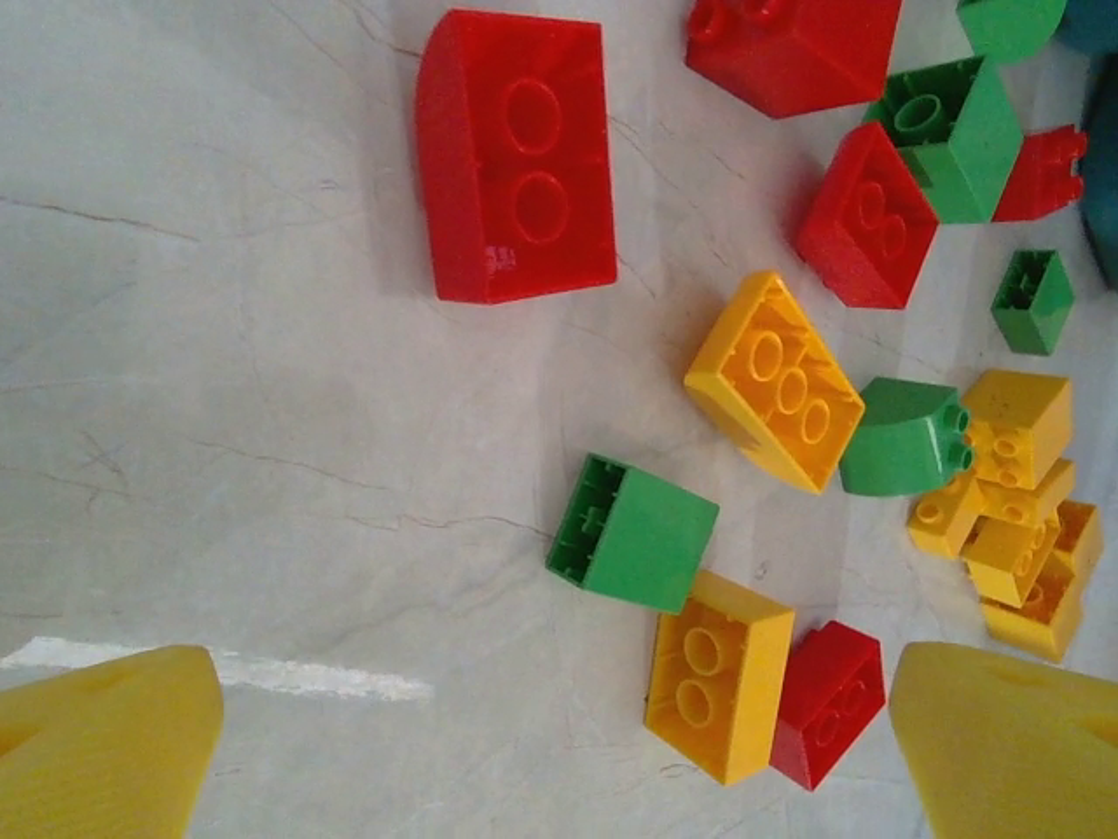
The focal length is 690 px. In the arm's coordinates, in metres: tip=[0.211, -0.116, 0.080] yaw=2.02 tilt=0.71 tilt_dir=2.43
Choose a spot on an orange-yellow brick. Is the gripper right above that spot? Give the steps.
Orange-yellow brick: pixel (762, 376)
Going straight down, the gripper lands at: (362, 547)
Offset right in the image ~ 0.100 m
Offset up in the image ~ 0.030 m
Image right, in the arm's axes = (cos(yaw), sin(yaw)) = (cos(2.02), sin(2.02)) = (-0.434, 0.901)
Image up, in the arm's axes = (-sin(yaw), cos(yaw)) = (-0.901, -0.434)
Move = offset right * image right + offset up * image up = 0.100 * (-0.434, 0.901) + 0.030 * (-0.901, -0.434) = (-0.070, 0.077) m
Goal = tip + move = (0.211, -0.116) + (-0.070, 0.077) = (0.141, -0.039) m
Distance to move = sqrt((-0.070)**2 + 0.077**2) = 0.104 m
Lined up (within 0.02 m)? 0.104 >= 0.02, so no
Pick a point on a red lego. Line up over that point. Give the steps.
Red lego: pixel (510, 88)
Going straight down, the gripper lands at: (362, 547)
Offset right in the image ~ 0.021 m
Offset up in the image ~ 0.087 m
Image right, in the arm's axes = (cos(yaw), sin(yaw)) = (cos(2.02), sin(2.02)) = (-0.434, 0.901)
Image up, in the arm's axes = (-sin(yaw), cos(yaw)) = (-0.901, -0.434)
Move = offset right * image right + offset up * image up = 0.021 * (-0.434, 0.901) + 0.087 * (-0.901, -0.434) = (-0.088, -0.019) m
Goal = tip + move = (0.211, -0.116) + (-0.088, -0.019) = (0.123, -0.135) m
Distance to move = sqrt((-0.088)**2 + (-0.019)**2) = 0.090 m
Lined up before the move (within 0.02 m)? 0.090 >= 0.02, so no
